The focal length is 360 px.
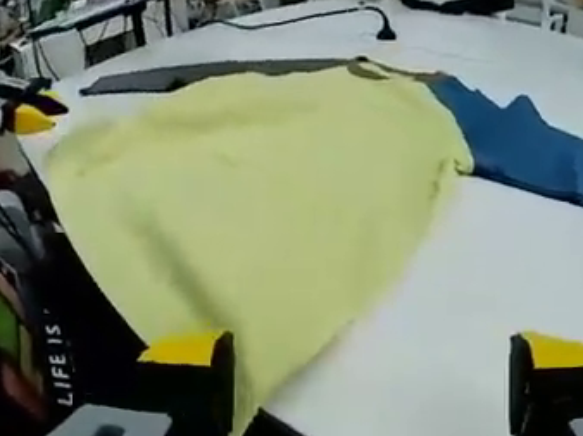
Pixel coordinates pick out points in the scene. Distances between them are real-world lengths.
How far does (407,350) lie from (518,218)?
0.419 feet

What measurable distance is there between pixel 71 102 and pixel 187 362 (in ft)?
1.85

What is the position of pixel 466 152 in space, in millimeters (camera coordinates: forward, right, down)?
(267, 141, -52)

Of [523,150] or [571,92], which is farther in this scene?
[571,92]

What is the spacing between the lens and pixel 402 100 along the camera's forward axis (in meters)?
0.36

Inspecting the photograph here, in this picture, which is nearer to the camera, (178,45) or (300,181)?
(300,181)

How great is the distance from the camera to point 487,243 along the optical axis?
19.7 centimetres

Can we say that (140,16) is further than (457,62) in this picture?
Yes

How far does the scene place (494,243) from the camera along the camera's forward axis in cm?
19.6

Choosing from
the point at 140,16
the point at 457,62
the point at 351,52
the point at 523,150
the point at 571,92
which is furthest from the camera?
the point at 140,16

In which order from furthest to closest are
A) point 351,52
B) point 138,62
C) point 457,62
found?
point 138,62 > point 351,52 > point 457,62

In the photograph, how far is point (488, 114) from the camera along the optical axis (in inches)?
12.51

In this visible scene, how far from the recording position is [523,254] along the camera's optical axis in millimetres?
185

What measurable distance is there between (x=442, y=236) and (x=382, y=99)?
0.21m

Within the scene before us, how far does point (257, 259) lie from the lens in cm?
20.9

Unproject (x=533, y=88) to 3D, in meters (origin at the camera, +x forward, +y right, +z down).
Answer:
(0.391, 0.324, -0.173)

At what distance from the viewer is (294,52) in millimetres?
558

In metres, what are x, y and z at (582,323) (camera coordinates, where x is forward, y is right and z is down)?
(0.140, 0.146, 0.062)

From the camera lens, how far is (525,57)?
51.0cm

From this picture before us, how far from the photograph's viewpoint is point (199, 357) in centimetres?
10.0

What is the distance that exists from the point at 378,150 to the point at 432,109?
104 millimetres

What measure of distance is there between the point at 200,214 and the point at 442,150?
0.19m

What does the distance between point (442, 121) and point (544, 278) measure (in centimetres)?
19.5
